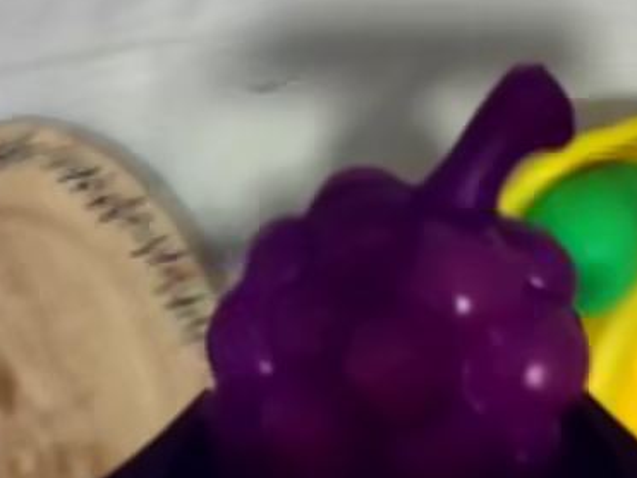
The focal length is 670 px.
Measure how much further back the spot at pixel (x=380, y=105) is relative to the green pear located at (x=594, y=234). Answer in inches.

2.9 inches

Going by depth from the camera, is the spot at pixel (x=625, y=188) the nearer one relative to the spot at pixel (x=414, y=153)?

yes

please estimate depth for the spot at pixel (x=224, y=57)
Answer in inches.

13.5 inches

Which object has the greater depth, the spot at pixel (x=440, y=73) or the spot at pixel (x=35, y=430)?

the spot at pixel (x=35, y=430)

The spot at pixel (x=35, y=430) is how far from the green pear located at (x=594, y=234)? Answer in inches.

13.4 inches

